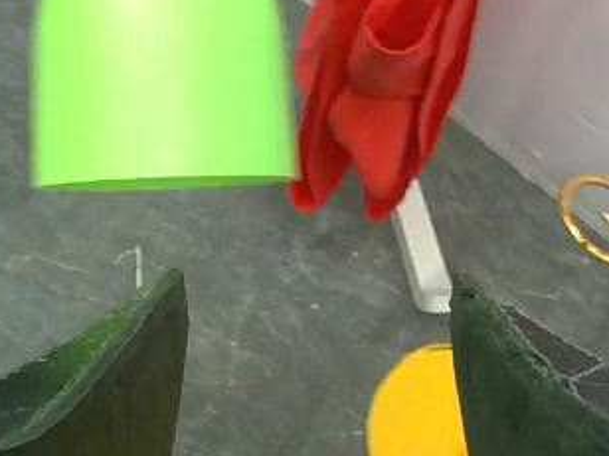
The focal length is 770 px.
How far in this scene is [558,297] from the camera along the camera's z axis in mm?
703

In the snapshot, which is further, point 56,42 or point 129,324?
point 56,42

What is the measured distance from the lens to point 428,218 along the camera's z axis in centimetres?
70.0

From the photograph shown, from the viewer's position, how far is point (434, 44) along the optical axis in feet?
1.469

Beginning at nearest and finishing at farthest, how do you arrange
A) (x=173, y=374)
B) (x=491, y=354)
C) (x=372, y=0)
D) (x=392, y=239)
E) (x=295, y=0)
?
(x=491, y=354) → (x=173, y=374) → (x=372, y=0) → (x=392, y=239) → (x=295, y=0)

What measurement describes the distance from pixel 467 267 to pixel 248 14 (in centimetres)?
52.1

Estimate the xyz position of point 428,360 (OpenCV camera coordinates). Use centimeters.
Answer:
(4.4, 4.7, 27.3)

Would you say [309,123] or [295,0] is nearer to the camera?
[309,123]

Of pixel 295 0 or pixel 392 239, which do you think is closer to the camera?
pixel 392 239

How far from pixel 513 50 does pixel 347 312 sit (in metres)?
0.306

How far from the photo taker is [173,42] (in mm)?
205

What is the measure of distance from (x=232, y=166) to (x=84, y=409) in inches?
5.19

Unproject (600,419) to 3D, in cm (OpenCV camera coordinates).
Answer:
(3.0, 2.0, 7.9)

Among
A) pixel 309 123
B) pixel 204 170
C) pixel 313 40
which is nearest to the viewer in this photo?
pixel 204 170

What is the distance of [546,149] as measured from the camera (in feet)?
2.516

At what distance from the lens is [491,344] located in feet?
0.368

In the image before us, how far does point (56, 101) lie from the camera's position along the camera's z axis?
0.702ft

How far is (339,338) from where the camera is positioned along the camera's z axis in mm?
627

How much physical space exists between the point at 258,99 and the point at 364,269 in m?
0.471

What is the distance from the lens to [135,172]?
0.205 metres

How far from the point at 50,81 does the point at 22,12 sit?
63.0 centimetres

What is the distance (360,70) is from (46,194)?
32.0 centimetres

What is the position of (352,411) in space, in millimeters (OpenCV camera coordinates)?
(37, 140, 591)
